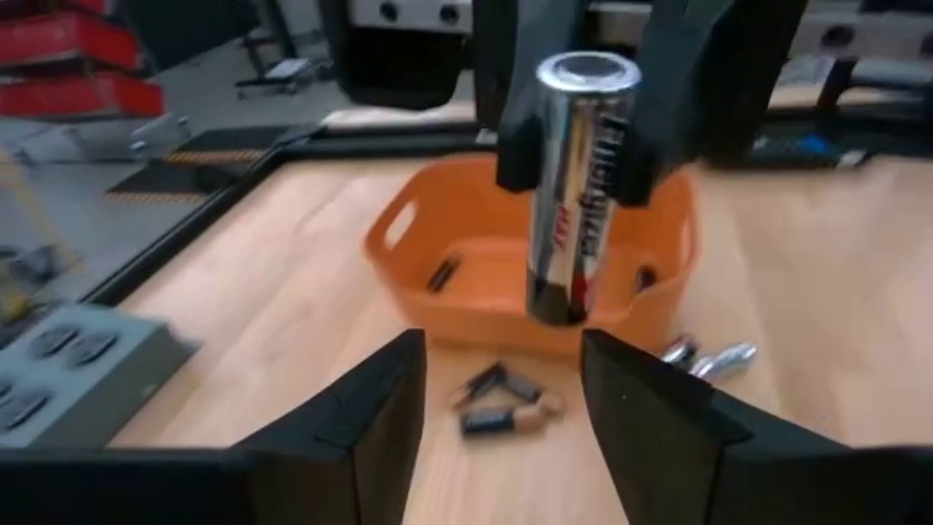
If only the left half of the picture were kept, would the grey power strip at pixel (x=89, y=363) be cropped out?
No
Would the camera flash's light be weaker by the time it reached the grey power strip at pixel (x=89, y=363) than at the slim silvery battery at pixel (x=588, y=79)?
Yes
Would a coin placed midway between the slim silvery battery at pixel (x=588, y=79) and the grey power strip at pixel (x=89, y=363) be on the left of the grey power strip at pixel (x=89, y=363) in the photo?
No
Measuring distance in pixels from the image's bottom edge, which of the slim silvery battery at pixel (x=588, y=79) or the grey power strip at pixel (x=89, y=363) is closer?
The grey power strip
